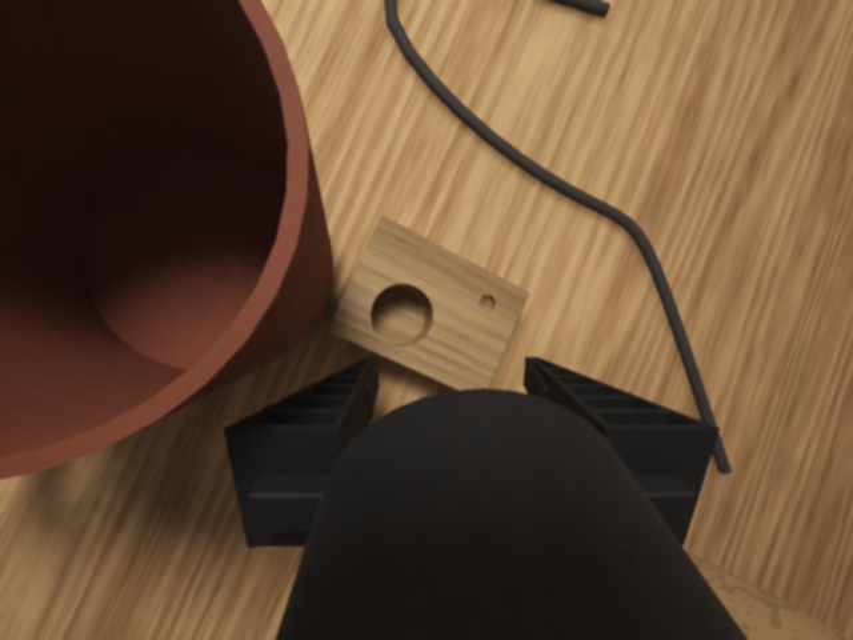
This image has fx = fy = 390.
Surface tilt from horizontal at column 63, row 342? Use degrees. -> 90°
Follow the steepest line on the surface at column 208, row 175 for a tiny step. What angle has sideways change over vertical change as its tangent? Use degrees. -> 90°
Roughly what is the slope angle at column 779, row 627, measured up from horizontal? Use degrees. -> 89°
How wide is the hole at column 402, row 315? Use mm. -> 24 mm
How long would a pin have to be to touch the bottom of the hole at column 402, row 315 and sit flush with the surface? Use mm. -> 17 mm
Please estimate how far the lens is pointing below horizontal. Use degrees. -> 79°
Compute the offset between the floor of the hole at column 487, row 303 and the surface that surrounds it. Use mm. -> 3 mm
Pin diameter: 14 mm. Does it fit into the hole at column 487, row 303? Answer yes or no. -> no
